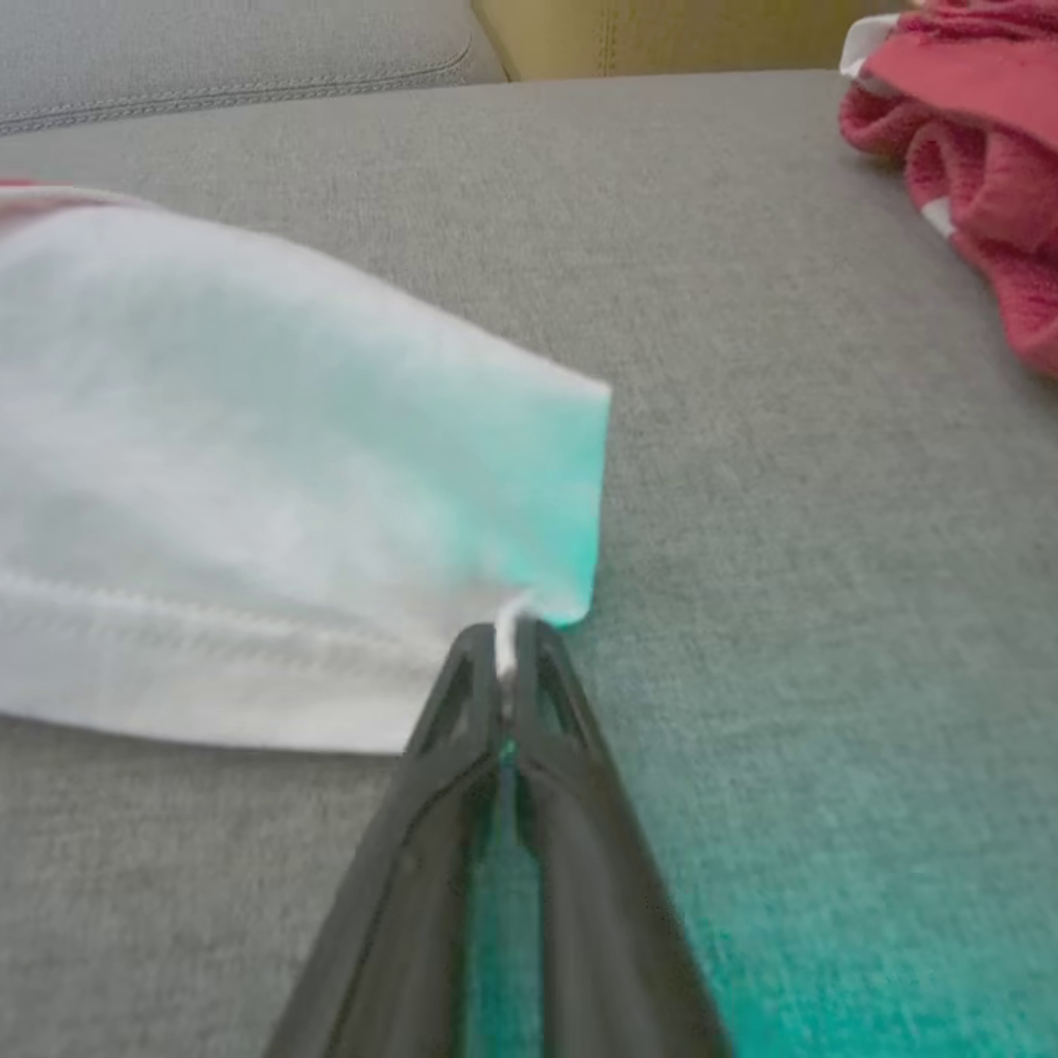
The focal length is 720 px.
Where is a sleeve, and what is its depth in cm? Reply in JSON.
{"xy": [71, 456], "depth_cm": 9.6}
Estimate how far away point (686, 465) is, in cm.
12.1
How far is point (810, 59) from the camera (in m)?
0.386
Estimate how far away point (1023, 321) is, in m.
0.132
